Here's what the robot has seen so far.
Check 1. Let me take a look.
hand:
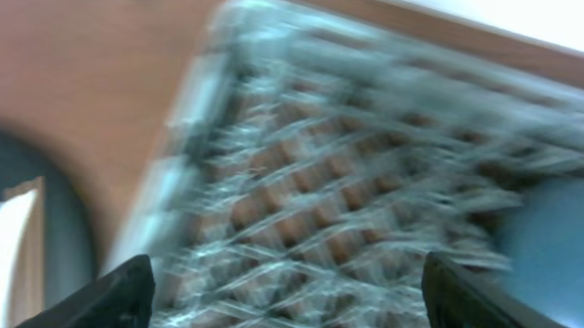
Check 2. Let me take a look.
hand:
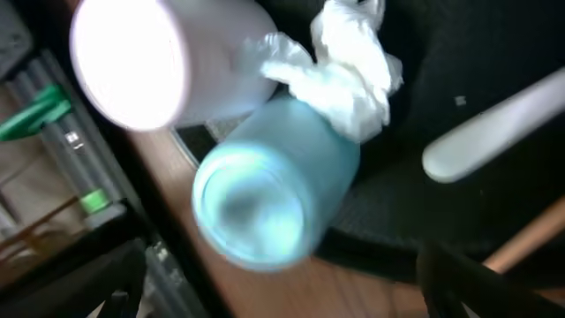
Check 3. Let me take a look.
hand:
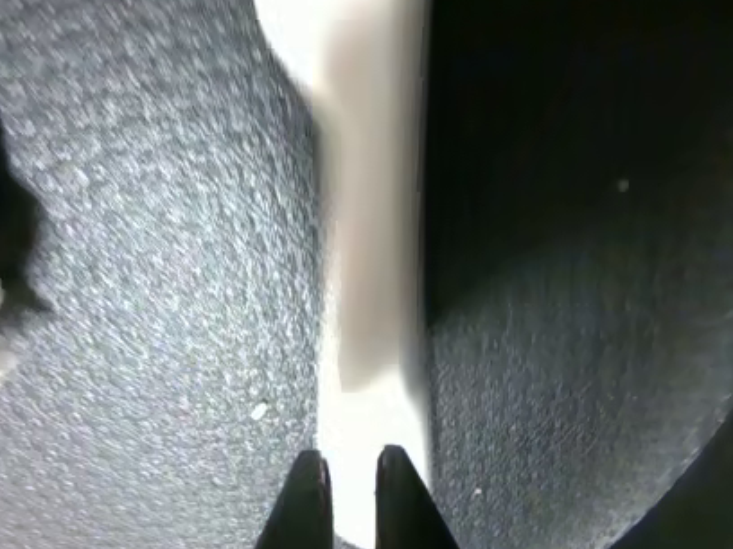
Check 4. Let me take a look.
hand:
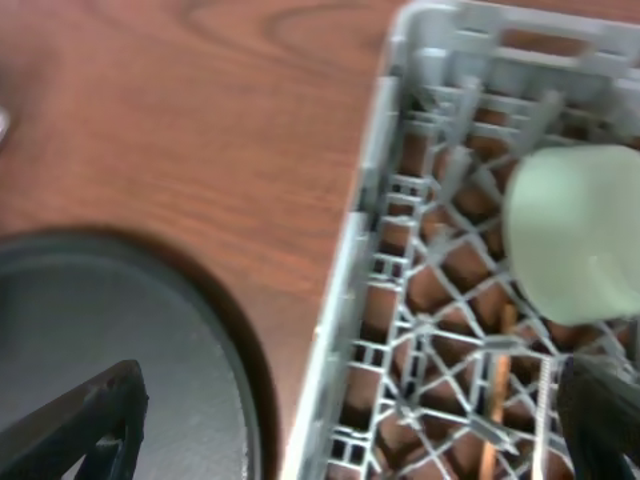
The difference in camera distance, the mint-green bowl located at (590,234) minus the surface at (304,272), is -5.2 in.
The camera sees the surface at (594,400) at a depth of 2.8 in.
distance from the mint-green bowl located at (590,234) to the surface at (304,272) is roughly 8.1 in
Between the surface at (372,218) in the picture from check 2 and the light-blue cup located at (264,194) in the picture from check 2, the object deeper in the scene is the surface at (372,218) in the picture from check 2.
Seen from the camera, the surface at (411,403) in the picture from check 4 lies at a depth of 11.9 in.
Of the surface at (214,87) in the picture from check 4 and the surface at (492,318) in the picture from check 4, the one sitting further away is the surface at (214,87) in the picture from check 4.
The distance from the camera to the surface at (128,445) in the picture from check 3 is 4.8 in.
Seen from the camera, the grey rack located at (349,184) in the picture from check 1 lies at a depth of 13.6 in.
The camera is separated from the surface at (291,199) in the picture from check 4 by 14.6 in.
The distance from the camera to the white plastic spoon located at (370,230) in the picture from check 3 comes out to 3.9 in.
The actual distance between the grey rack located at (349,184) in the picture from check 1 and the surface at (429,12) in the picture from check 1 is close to 9.9 in.
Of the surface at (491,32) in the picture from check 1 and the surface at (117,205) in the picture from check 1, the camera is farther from the surface at (491,32) in the picture from check 1.
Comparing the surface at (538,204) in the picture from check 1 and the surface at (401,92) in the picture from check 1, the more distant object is the surface at (401,92) in the picture from check 1.
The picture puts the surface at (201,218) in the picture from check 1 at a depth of 13.0 in.
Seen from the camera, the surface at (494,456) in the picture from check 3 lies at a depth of 4.7 in.
